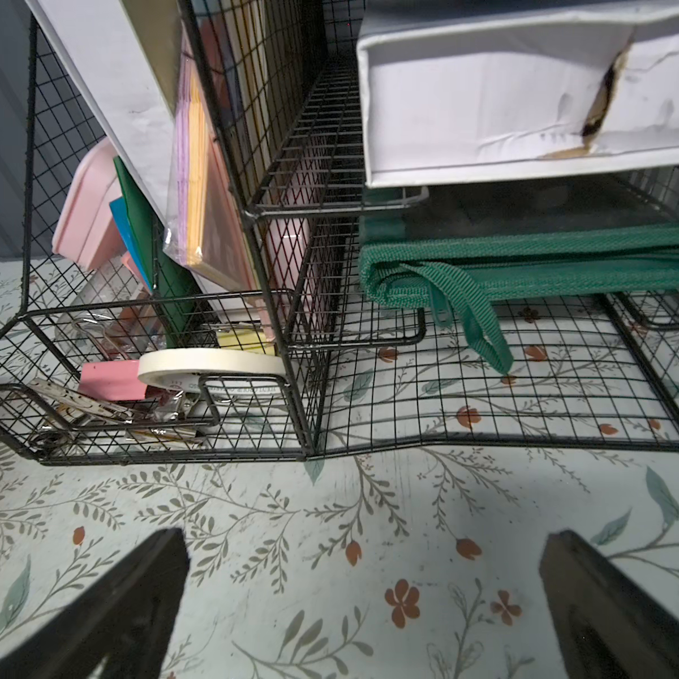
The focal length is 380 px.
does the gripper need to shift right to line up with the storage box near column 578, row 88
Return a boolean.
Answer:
true
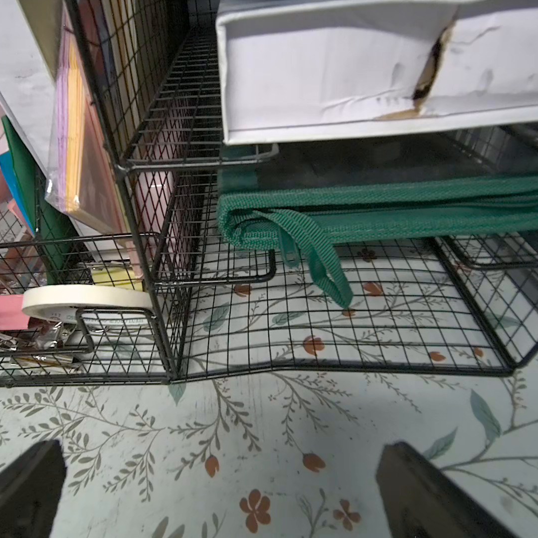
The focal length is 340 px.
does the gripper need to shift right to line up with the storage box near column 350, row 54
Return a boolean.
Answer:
true
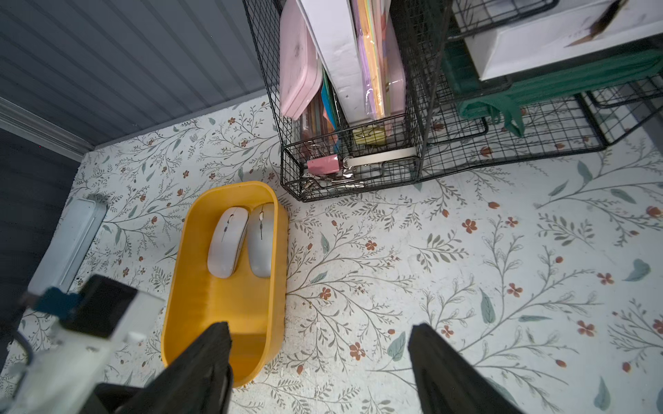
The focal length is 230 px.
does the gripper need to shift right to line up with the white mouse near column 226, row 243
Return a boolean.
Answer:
false
